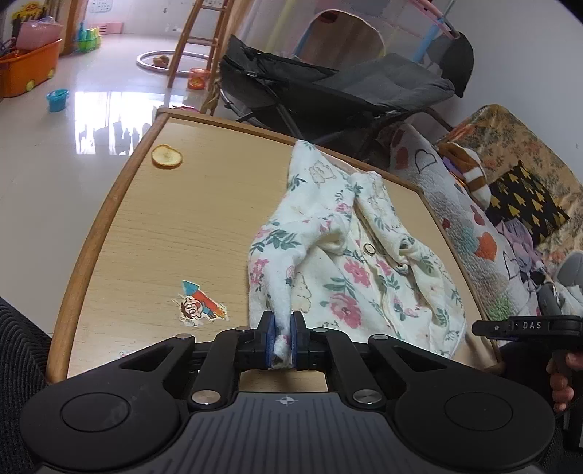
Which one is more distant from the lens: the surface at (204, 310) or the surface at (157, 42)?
The surface at (157, 42)
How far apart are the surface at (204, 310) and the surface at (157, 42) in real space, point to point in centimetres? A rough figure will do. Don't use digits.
Three hundred forty-five centimetres
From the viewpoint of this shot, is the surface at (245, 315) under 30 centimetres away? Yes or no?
Yes
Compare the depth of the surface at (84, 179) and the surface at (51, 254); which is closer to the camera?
The surface at (51, 254)
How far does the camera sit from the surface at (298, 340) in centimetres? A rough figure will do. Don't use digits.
Eleven centimetres
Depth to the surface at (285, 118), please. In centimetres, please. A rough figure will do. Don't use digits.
Seventy-three centimetres
